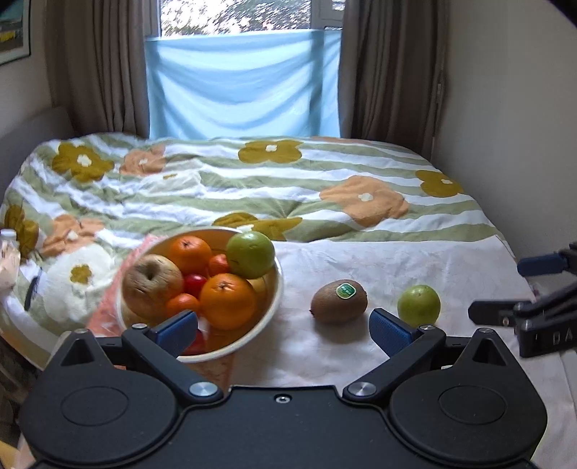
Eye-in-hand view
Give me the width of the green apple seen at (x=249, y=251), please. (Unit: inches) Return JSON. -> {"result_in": 2.1}
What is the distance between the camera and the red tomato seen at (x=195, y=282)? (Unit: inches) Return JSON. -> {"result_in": 11.4}
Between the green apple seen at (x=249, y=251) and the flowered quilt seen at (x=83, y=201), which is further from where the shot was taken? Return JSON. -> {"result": "flowered quilt"}
